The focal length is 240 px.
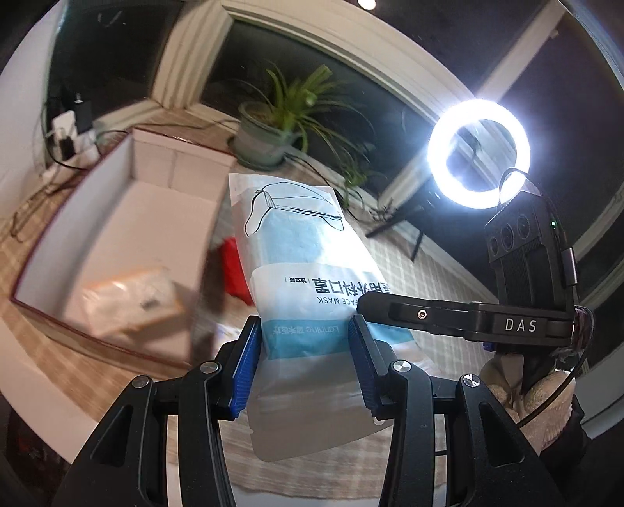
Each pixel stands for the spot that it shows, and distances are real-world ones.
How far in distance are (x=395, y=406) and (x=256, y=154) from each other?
528 millimetres

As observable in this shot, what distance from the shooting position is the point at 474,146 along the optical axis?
1.438 feet

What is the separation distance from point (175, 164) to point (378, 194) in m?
0.573

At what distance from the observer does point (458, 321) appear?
0.102 metres

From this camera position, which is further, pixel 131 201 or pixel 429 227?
pixel 429 227

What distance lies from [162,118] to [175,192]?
0.325m

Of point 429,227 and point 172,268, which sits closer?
point 172,268

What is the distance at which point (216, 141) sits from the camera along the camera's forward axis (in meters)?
0.519

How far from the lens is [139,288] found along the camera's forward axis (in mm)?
186

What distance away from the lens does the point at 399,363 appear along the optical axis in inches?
3.08

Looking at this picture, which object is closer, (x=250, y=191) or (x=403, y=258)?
(x=250, y=191)

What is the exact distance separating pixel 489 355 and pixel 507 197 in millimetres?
533

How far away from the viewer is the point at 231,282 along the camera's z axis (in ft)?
0.962

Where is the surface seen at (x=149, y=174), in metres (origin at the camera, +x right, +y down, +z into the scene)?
(-0.274, -0.146, 0.331)

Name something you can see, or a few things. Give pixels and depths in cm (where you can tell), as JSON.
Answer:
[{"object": "wrapped pale packet", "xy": [133, 300], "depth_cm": 17.5}, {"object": "lit ring light", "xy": [480, 152]}, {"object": "potted plant", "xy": [269, 133], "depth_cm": 44.4}, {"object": "open box", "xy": [129, 218], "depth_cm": 28.8}]

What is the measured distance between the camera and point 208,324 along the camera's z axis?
0.274 m

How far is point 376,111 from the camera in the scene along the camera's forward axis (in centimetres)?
52.0

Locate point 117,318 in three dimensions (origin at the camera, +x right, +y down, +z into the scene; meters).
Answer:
(-0.166, 0.051, 0.157)
